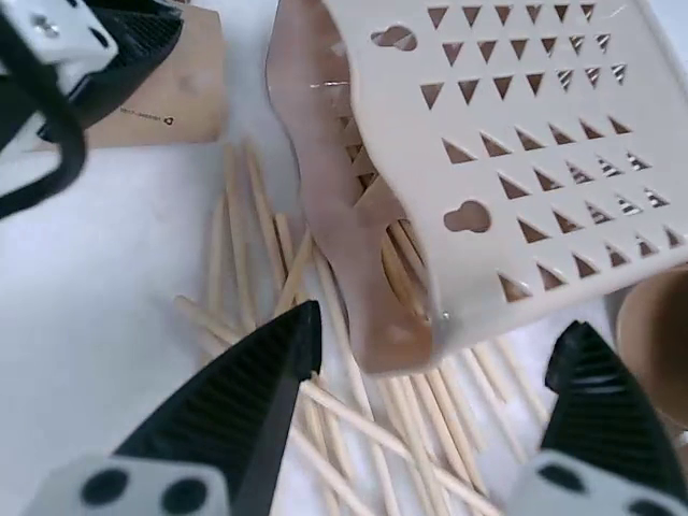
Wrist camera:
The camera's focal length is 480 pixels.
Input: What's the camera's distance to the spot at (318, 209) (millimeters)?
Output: 222
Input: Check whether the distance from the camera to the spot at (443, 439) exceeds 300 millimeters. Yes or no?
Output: No.
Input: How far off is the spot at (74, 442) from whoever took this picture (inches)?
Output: 6.9
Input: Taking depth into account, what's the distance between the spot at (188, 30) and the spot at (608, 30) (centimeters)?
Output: 16.6
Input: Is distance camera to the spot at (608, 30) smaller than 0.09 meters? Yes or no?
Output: No.
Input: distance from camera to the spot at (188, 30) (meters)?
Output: 0.180
